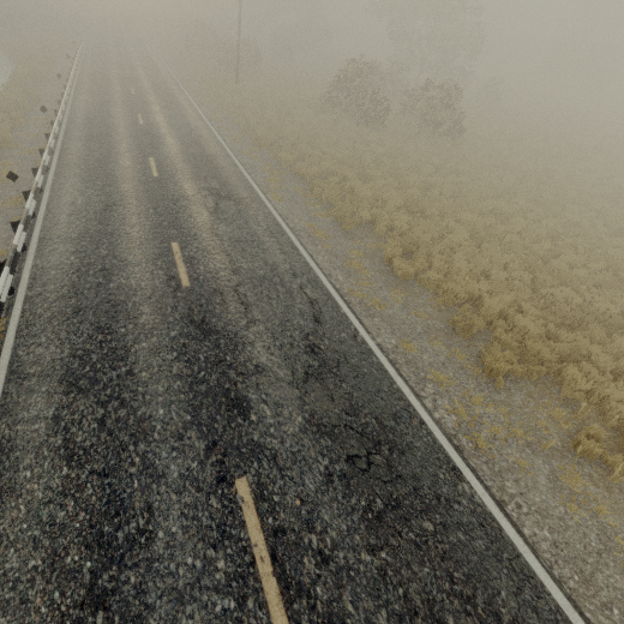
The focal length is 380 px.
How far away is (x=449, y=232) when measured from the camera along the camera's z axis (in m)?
14.5

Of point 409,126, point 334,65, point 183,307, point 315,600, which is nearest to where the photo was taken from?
point 315,600

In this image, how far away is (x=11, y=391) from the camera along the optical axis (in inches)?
250

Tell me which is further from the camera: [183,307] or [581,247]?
[581,247]

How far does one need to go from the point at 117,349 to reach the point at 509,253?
1261cm

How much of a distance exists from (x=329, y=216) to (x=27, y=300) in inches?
382

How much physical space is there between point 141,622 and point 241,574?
122 cm

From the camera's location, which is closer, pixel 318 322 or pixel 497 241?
pixel 318 322

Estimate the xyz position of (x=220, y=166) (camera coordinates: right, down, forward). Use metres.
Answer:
(-3.95, -6.21, 16.31)

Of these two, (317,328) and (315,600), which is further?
(317,328)

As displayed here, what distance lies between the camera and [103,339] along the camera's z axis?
754 centimetres

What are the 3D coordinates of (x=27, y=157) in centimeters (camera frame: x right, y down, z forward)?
(-1159, -625, 1500)

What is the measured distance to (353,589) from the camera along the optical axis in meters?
4.80

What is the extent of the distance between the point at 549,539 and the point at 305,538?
149 inches

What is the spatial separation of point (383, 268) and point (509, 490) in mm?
6860

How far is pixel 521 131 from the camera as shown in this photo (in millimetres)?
28955

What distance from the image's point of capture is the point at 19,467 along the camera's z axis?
5.37 meters

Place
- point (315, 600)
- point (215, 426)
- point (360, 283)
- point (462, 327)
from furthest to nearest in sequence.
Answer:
point (360, 283), point (462, 327), point (215, 426), point (315, 600)

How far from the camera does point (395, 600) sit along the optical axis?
4.79 meters

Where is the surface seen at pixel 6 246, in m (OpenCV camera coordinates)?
(-8.37, -1.79, 10.02)

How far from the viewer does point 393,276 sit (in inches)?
452
